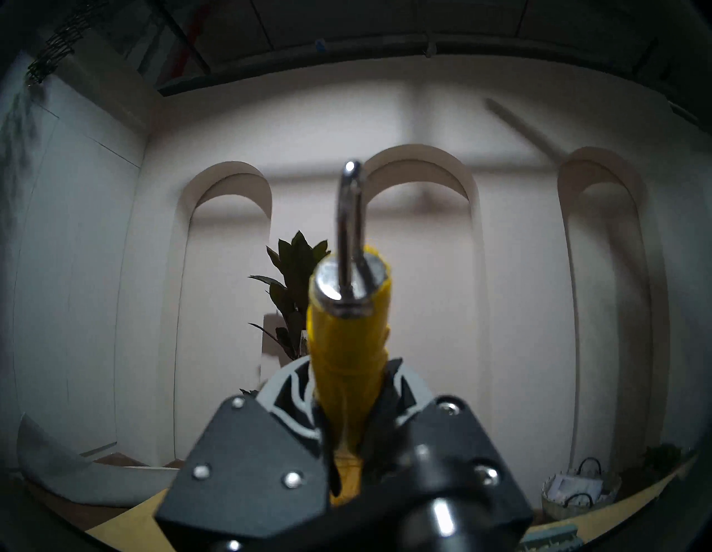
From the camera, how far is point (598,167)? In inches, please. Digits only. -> 64.0
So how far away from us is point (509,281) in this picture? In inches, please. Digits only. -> 56.6
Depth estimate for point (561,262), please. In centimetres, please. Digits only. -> 140.2
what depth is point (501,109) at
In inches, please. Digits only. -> 63.7
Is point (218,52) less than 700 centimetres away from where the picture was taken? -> Yes.
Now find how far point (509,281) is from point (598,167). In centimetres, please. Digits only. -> 124.0
